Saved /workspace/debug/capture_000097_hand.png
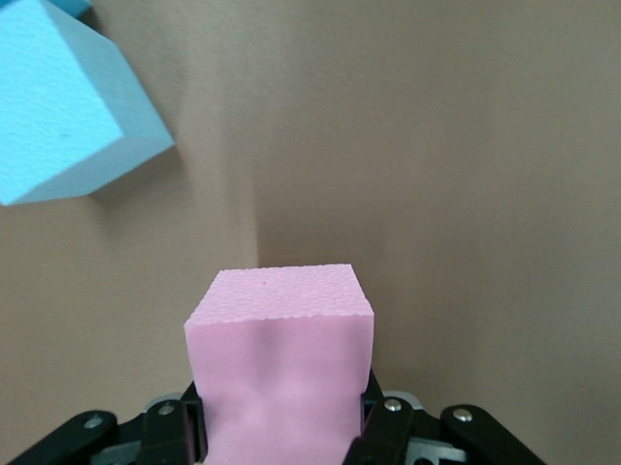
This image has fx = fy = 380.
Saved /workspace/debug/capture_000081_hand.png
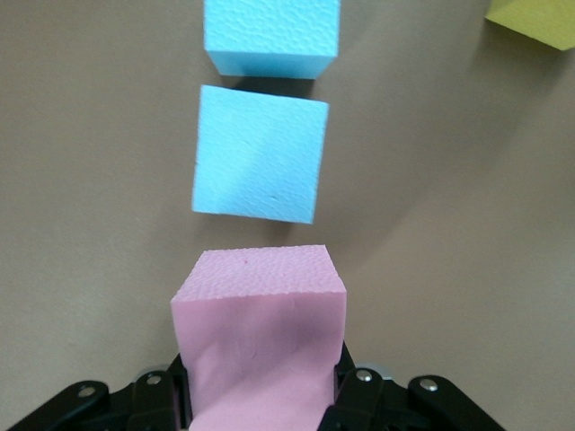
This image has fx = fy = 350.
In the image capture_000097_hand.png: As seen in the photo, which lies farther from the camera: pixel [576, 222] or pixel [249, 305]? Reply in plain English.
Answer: That's pixel [576, 222].
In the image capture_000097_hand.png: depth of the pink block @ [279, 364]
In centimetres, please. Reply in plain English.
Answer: I'd say 11.7 centimeters.
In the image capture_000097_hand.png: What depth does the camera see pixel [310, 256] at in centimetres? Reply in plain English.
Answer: The camera is 21.9 centimeters from pixel [310, 256].
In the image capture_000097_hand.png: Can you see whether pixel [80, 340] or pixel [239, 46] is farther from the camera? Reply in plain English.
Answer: The more distant is pixel [80, 340].
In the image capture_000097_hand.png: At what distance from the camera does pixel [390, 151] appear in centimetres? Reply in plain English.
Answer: That's 20.9 centimeters.
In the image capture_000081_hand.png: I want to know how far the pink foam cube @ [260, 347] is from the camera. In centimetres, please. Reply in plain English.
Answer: 11.9 centimeters or so.
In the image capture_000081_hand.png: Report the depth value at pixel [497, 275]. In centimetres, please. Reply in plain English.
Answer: Approximately 25.2 centimeters.
